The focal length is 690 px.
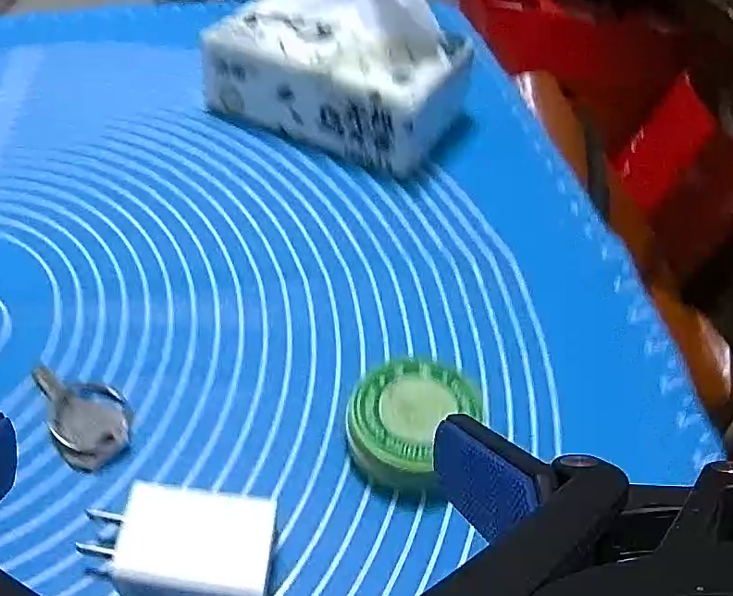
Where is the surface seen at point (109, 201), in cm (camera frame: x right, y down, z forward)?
(-12.8, -4.8, 32.8)

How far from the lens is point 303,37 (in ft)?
1.153

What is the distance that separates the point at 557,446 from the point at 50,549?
0.610ft

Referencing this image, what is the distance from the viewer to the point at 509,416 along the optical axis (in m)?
0.263

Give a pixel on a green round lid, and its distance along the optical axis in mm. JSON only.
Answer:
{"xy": [410, 418], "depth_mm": 235}

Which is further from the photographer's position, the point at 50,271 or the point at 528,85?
the point at 528,85

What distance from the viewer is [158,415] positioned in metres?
0.246

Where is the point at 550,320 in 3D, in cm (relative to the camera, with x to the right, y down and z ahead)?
(8.2, 1.0, 30.0)

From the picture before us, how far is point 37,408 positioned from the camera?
24.0 centimetres

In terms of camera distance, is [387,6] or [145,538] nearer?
[145,538]

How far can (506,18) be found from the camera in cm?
91.0

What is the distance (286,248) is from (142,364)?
0.291ft

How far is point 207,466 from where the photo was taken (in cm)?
23.4

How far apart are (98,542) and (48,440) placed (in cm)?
4.8

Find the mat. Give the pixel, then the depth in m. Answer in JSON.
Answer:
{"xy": [239, 261], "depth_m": 0.307}

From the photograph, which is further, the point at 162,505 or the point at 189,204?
the point at 189,204

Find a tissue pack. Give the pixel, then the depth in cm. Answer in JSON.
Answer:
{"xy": [336, 76], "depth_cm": 33.6}

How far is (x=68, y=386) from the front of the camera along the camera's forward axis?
24.5 cm

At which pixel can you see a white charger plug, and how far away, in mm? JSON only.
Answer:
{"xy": [192, 543], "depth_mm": 188}

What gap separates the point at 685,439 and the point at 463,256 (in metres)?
0.132

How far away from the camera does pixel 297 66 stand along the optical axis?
0.341 m
